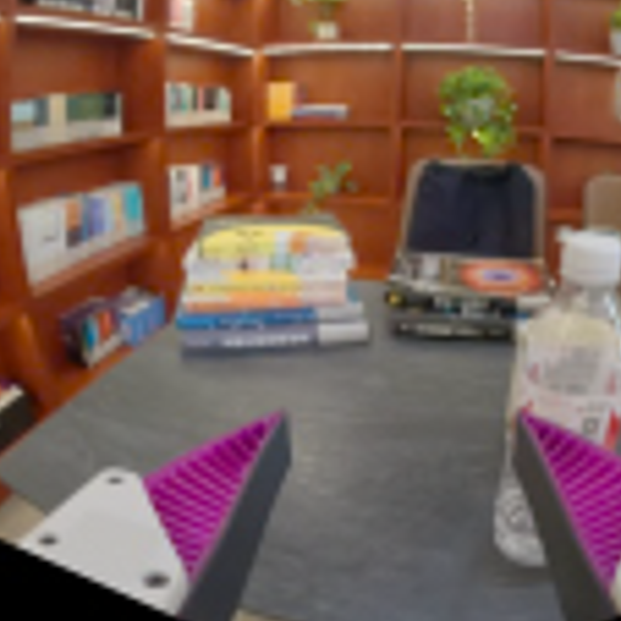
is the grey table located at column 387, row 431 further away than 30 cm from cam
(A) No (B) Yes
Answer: B
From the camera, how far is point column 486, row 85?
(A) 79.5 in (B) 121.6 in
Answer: A
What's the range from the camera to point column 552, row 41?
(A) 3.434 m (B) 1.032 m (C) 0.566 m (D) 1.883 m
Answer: D
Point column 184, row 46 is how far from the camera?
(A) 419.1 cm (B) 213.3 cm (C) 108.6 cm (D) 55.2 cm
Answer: B
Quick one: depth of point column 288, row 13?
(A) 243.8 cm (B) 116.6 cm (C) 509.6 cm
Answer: A
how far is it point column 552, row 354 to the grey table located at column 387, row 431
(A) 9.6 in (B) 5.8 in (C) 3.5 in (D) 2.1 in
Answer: A
